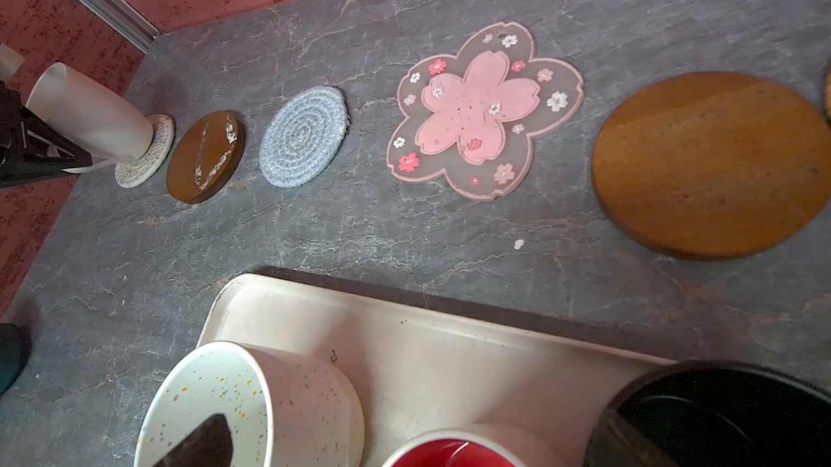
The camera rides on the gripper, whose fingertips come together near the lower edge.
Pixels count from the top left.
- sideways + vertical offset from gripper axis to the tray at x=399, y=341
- Left by 0.5 cm, down by 8.7 cm
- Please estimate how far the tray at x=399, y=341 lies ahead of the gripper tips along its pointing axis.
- Approx. 13.0 cm
